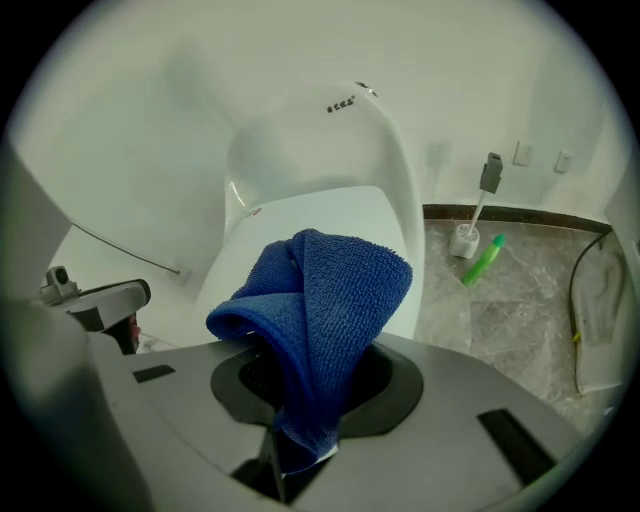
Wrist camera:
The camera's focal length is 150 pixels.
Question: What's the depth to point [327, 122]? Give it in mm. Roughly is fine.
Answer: 208 millimeters

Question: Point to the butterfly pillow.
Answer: This image doesn't seem to have a butterfly pillow in it.

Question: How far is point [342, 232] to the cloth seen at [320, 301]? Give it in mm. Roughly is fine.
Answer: 143 millimeters

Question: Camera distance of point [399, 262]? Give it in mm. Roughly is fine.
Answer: 74 millimeters

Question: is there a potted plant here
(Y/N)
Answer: N

